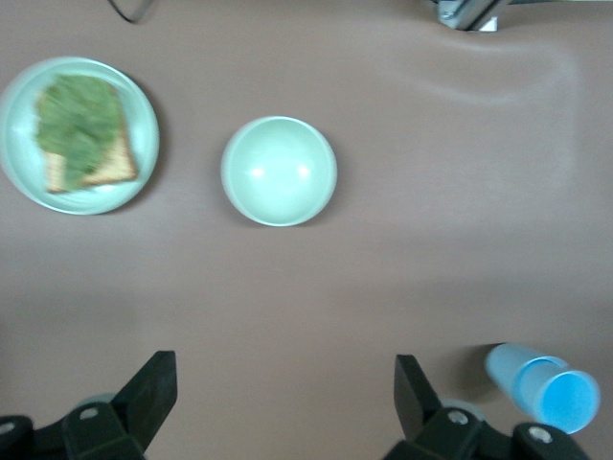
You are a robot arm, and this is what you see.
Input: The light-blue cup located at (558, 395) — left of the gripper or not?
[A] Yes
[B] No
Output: [B] No
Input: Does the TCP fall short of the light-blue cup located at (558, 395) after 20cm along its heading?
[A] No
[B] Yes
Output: [B] Yes
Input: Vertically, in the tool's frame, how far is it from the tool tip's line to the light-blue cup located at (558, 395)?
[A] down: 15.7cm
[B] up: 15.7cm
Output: [A] down: 15.7cm
